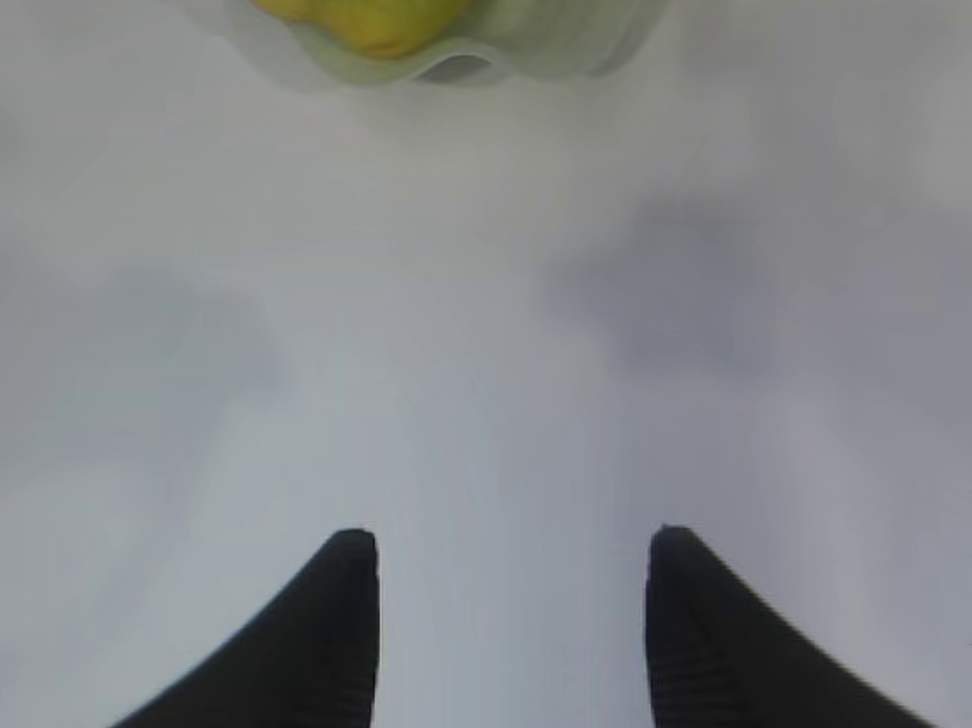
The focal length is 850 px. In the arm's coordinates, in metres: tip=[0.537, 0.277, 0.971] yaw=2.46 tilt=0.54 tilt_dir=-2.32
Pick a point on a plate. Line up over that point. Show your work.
Plate: pixel (549, 42)
Where the gripper would land: (483, 544)
Error right in the picture ≈ 0.023 m
Error up in the picture ≈ 0.197 m
Picture right, in the arm's axes = (cos(yaw), sin(yaw)) = (cos(2.46), sin(2.46)) = (-0.777, 0.630)
Picture up, in the arm's axes = (-sin(yaw), cos(yaw)) = (-0.630, -0.777)
Move = error right × picture right + error up × picture up = 0.023 × (-0.777, 0.630) + 0.197 × (-0.630, -0.777) = (-0.142, -0.139) m
New position = tip + move = (0.537, 0.277) + (-0.142, -0.139) = (0.395, 0.138) m
Length of the move = √((-0.142)² + (-0.139)²) = 0.199 m
Lined up before moving (within 0.02 m)? 0.199 ≥ 0.02, so no
